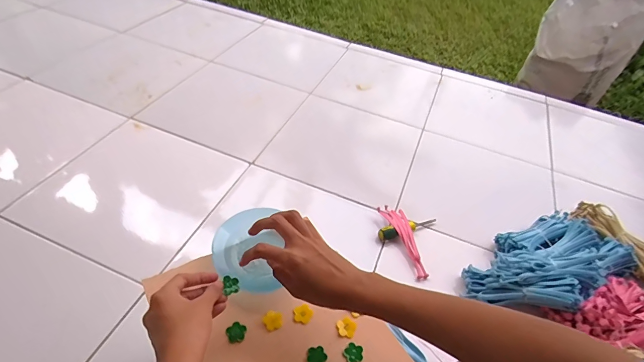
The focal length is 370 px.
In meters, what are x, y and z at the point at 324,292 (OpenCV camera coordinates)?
(0.002, 0.114, 0.374)

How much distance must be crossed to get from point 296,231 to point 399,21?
2069 mm

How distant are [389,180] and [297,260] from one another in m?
1.591

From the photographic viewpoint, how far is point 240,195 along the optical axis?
0.946m

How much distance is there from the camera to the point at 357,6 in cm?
221.2

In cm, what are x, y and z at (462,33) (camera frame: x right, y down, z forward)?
(82.3, -86.7, 214.3)

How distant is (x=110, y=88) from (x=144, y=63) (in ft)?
0.480

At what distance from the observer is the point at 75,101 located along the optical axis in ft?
3.403

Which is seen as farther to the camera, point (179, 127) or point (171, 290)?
point (179, 127)

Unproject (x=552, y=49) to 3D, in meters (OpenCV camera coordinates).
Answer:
(0.914, -0.522, 1.451)

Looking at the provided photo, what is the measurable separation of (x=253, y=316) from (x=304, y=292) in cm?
10.3

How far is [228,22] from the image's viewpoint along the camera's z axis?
4.761 feet

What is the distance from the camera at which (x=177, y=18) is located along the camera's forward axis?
1.456 m

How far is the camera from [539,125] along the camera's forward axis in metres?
1.288

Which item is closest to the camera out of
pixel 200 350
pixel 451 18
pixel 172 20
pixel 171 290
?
pixel 200 350

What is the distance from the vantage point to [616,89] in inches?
67.61

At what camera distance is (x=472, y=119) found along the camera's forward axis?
1.345 m

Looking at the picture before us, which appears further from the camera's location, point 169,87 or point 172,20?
point 172,20

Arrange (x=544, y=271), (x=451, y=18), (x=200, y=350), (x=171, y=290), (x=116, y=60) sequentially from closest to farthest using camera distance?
(x=200, y=350), (x=171, y=290), (x=544, y=271), (x=116, y=60), (x=451, y=18)

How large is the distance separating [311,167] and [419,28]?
1.057 metres

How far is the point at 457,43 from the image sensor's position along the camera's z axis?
6.816 feet

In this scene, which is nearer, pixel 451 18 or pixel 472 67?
pixel 472 67

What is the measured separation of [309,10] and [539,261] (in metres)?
1.897
